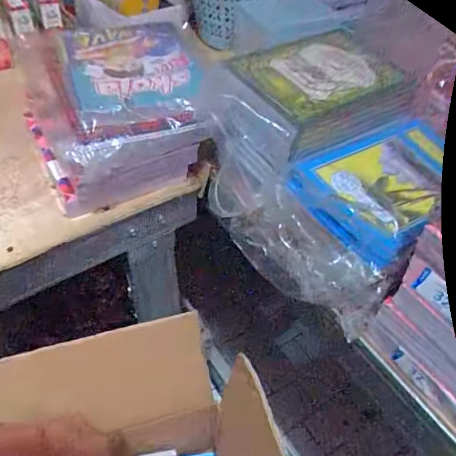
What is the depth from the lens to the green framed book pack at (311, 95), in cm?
59.8
